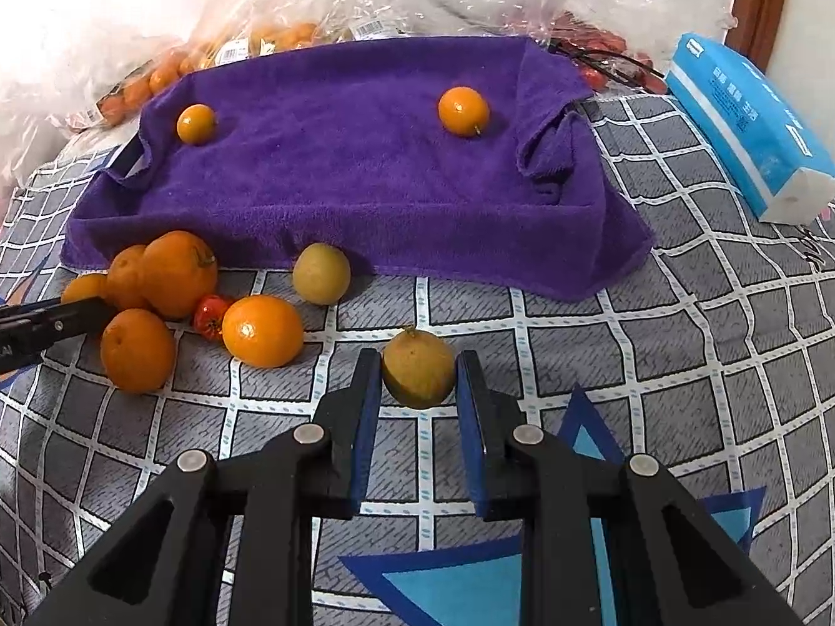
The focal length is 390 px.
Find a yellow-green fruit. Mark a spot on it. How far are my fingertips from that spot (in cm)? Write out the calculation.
Where the fingertips would meet: pixel (421, 370), depth ≈ 12.9 cm
Yellow-green fruit: pixel (419, 364), depth ≈ 11.1 cm
Ahead = object depth - fingertip depth = 11.1 - 12.9 = -1.8 cm
Right of the fingertips ≈ -0.1 cm
Down from the fingertips ≈ -0.7 cm
Distance = √(ahead² + right² + down²) = √((-1.8)² + (-0.1)² + (-0.7)²) = 1.9 cm
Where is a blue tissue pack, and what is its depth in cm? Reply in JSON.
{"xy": [704, 68], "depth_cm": 20.1}
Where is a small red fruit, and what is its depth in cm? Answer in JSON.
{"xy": [208, 319], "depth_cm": 15.9}
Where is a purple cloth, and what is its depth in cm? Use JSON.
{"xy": [333, 145], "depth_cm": 24.5}
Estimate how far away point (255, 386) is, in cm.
15.1
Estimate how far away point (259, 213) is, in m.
0.167
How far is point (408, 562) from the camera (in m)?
0.105
